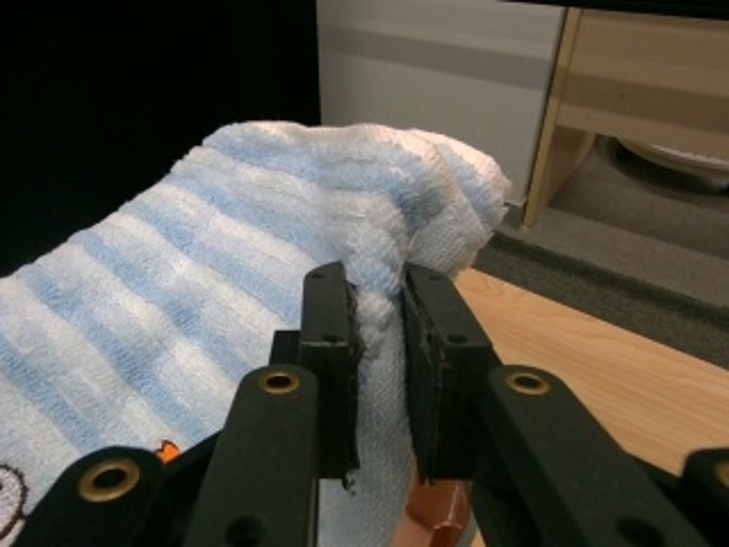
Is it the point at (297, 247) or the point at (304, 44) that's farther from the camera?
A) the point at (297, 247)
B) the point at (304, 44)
B) the point at (304, 44)
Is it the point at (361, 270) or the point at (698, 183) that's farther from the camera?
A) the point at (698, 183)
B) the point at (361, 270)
A) the point at (698, 183)
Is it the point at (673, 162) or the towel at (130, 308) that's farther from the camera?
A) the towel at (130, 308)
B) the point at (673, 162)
B) the point at (673, 162)
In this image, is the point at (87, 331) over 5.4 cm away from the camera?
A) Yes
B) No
A) Yes
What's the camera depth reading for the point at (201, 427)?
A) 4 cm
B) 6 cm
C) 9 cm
C) 9 cm
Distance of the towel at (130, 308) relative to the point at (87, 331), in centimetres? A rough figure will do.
1 cm
